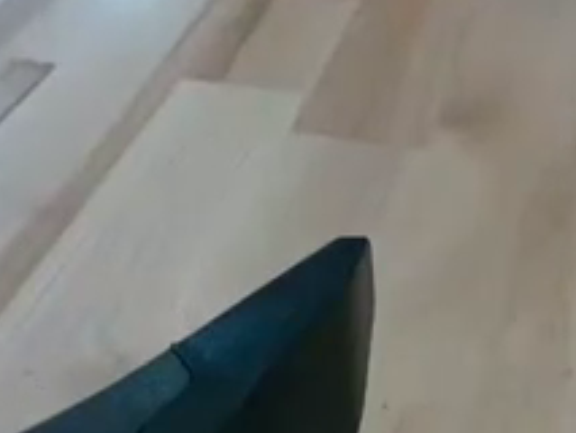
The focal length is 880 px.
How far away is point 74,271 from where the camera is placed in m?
0.240

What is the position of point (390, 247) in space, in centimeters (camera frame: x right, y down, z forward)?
(2.7, 0.8, 23.1)

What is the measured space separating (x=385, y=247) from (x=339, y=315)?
0.473 ft

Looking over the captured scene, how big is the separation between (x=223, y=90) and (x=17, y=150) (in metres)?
0.062

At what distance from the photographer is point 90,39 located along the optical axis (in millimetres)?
323

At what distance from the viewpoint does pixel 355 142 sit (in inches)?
10.40

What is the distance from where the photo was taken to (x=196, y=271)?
0.234m

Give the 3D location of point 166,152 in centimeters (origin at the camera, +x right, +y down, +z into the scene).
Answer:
(-3.4, -1.9, 27.1)

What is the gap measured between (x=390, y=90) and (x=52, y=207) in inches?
4.11

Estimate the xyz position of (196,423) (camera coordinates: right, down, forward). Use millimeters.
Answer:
(-6, 14, 67)

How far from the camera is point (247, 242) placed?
0.239 metres

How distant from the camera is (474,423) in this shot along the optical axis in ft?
0.623

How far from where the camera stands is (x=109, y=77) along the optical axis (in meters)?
0.304

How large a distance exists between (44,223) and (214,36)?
0.097m

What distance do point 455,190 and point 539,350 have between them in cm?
5.9

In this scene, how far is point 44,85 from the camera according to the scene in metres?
0.304

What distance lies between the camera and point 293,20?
31.9cm
